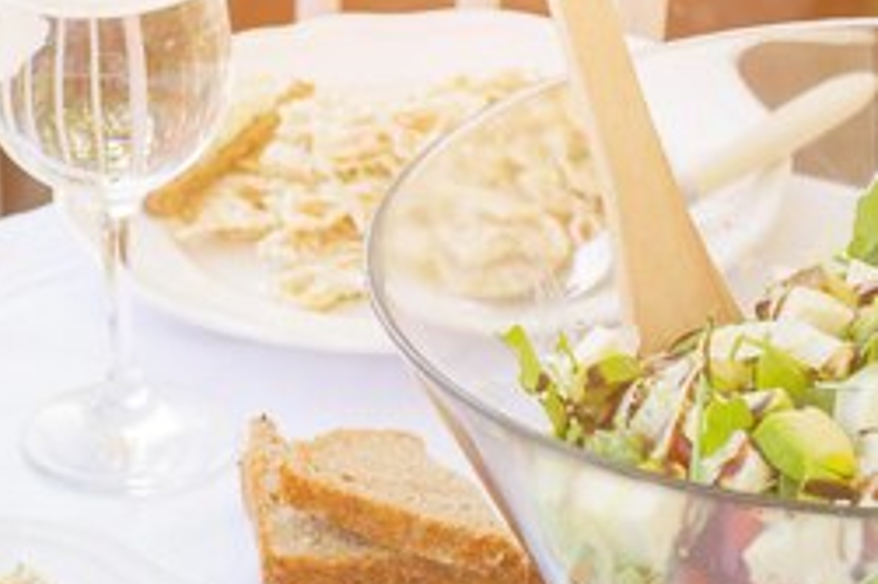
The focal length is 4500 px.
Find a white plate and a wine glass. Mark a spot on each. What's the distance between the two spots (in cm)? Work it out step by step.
White plate: pixel (397, 75), depth ≈ 164.0 cm
Wine glass: pixel (110, 113), depth ≈ 138.8 cm
Difference in the image plane ≈ 10.7 cm
Depth difference = 164.0 - 138.8 = 25.2 cm
Distance = √(difference in the image plane² + depth difference²) = √(10.7² + 25.2²) = 27.4 cm
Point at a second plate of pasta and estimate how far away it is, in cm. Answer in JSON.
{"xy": [351, 152], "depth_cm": 154.7}
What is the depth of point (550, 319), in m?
1.376
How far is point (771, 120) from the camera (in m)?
1.462
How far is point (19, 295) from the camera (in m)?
1.544
